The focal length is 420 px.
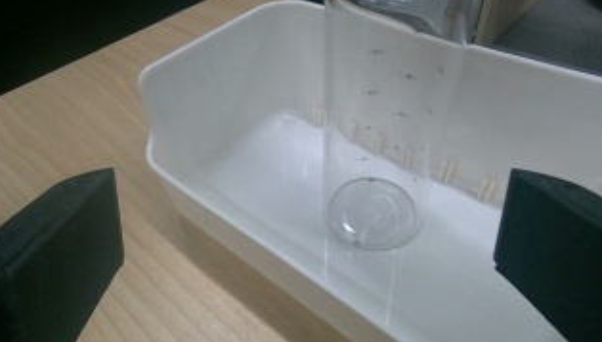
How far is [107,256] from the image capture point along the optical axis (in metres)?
0.082

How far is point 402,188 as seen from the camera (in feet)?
0.678

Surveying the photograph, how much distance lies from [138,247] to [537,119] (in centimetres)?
23.3

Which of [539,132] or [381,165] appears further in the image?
[539,132]

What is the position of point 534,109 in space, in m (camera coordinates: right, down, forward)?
(0.117, -0.031, 0.217)

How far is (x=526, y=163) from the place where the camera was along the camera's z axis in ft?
0.770

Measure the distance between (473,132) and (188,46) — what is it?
0.171 meters

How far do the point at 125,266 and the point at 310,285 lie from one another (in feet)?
0.404

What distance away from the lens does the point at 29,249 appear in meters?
0.059

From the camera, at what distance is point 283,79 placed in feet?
1.017

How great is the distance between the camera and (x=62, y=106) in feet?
1.188

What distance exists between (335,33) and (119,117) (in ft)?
0.817

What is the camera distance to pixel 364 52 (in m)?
0.159

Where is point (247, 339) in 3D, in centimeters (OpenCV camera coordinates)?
(-2.7, 8.3, 20.8)

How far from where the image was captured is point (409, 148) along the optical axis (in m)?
0.188

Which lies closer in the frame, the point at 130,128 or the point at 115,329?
the point at 115,329

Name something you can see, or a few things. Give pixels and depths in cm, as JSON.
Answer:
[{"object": "bottle", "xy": [387, 119], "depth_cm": 17.6}, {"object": "bin", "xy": [557, 119], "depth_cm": 21.3}]

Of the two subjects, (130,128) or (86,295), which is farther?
(130,128)
